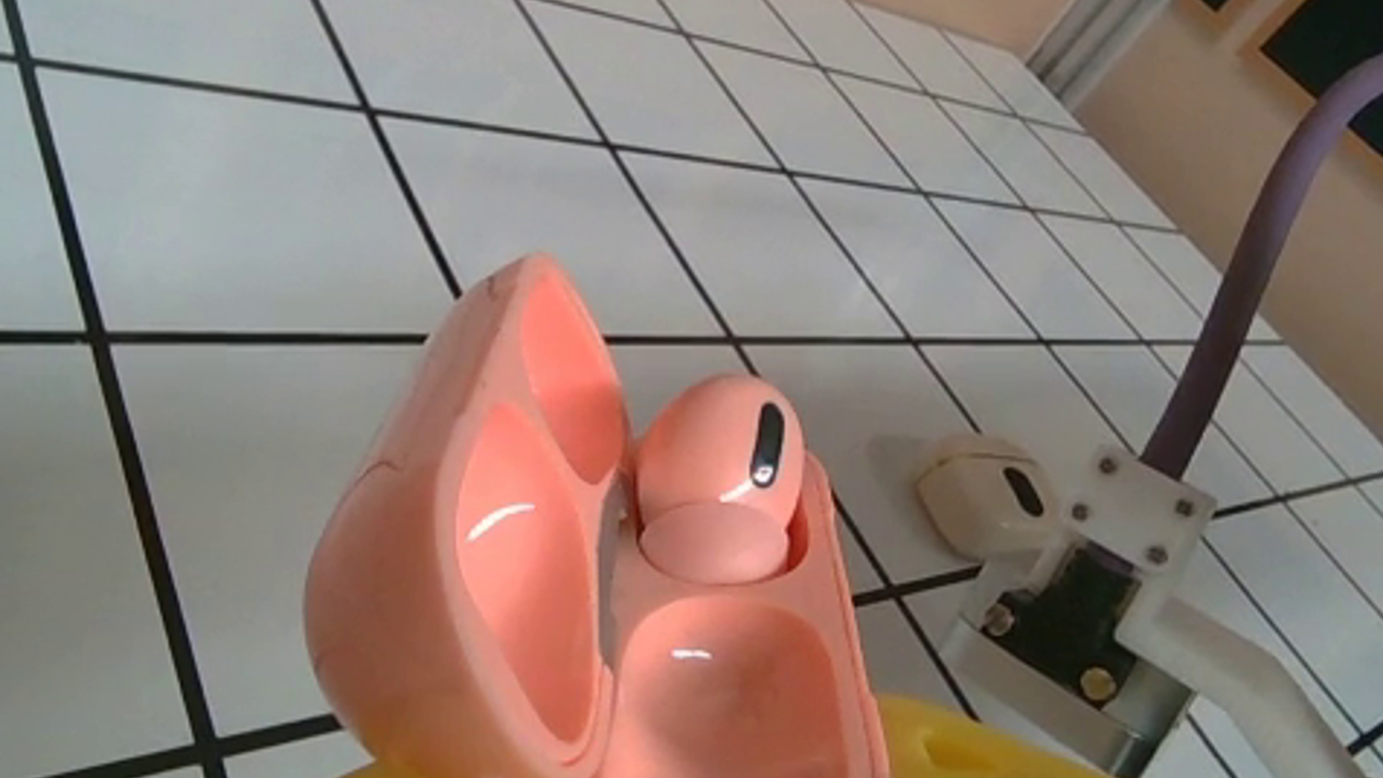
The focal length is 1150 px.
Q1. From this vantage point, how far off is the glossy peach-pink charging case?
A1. ~7.7 cm

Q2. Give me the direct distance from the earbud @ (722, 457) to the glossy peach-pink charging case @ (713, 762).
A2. ~2.7 cm

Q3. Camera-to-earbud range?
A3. ~9.7 cm

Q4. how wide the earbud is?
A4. ~1.4 cm

